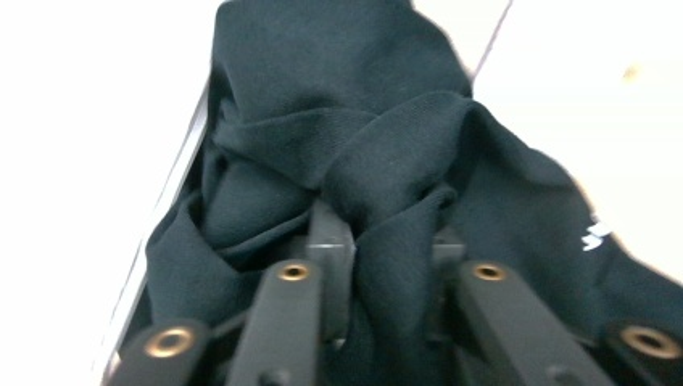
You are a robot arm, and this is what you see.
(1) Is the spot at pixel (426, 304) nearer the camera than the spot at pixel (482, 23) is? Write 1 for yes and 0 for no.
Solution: 1
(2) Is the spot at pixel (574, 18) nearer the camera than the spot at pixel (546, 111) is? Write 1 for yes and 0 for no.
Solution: 0
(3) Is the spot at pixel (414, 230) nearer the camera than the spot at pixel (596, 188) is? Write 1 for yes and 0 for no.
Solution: 1
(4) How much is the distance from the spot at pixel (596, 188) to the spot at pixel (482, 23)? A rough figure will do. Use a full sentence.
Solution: Taking depth into account, the spot at pixel (596, 188) and the spot at pixel (482, 23) are 14 centimeters apart.
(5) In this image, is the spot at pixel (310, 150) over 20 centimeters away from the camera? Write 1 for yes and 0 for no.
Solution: 0
